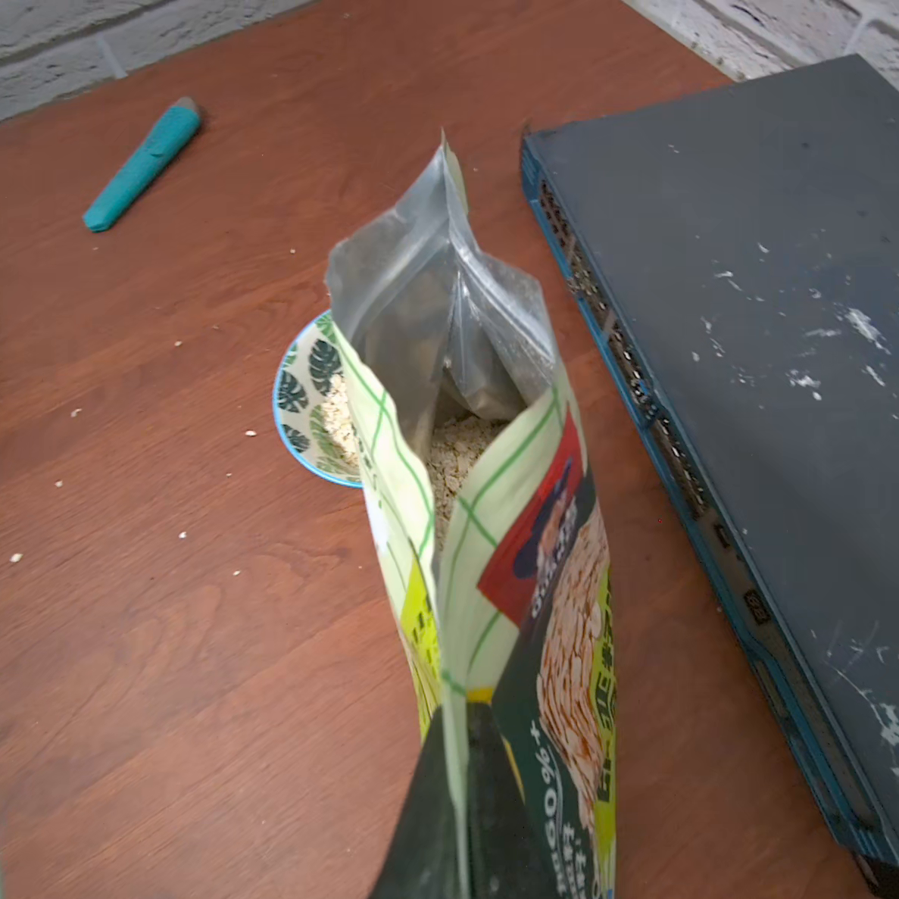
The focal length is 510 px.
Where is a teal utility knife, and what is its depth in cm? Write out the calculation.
Position in the image: (142, 167)
Endpoints: (90, 229), (196, 104)
Size in the image = sqrt((196 - 90)^2 + (229 - 104)^2) = 164 px
Actual size: about 15.1 cm
Distance = focal length * actual size / size in the image = 510 * 15.1 / 164 = 47.0 cm
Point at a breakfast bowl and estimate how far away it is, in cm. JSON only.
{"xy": [298, 393], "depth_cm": 31.3}
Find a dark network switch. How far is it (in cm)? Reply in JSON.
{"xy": [866, 393], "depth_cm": 29.1}
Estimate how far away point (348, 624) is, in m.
0.289
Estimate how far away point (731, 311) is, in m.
0.319
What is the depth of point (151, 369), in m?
0.368
